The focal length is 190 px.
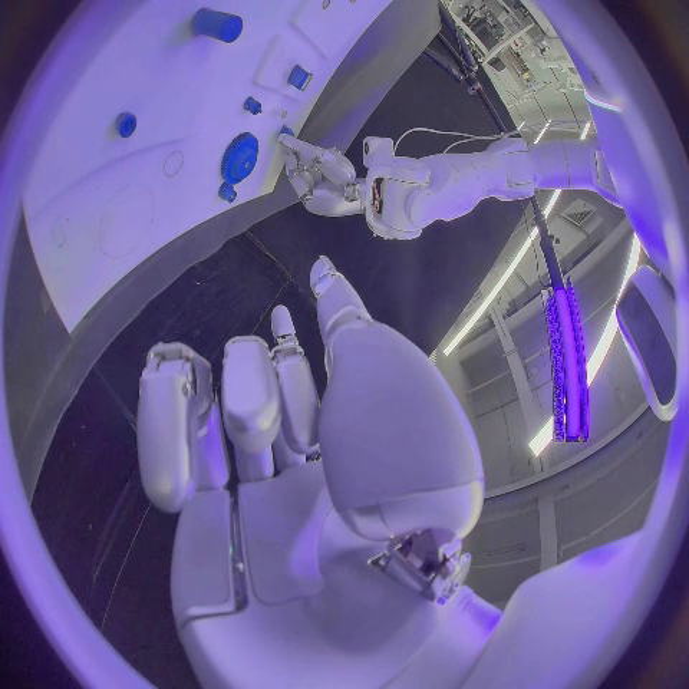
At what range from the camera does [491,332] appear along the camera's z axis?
231.9 centimetres

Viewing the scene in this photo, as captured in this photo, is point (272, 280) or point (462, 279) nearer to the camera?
point (272, 280)

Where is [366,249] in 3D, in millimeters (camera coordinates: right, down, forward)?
(162, -426, 1025)

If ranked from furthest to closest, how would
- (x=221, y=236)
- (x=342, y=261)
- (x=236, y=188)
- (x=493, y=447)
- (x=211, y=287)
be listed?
(x=493, y=447) > (x=342, y=261) > (x=211, y=287) > (x=221, y=236) > (x=236, y=188)

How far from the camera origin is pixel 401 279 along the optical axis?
3.635ft

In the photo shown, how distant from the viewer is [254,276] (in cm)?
78.7

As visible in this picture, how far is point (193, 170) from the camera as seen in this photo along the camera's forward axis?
0.142m

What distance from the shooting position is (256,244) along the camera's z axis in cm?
77.9

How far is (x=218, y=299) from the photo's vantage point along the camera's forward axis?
2.236 ft

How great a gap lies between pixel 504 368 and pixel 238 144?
10.637 feet

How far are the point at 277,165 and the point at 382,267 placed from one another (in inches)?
34.00

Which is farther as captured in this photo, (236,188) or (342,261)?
(342,261)

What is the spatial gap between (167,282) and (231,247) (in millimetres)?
576

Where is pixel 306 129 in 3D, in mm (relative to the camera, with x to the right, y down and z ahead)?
(-61, -335, 286)

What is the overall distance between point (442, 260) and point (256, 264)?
105.0cm

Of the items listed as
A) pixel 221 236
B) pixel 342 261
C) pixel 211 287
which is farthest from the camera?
pixel 342 261

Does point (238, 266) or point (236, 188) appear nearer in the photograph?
point (236, 188)

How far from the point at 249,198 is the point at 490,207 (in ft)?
4.416

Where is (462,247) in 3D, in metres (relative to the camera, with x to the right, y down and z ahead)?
(0.783, -0.485, 1.008)

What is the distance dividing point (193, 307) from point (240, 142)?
0.619m

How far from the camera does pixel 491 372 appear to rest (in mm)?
2264

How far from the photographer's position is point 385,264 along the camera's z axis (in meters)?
1.066

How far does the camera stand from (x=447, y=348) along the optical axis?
88.57 inches
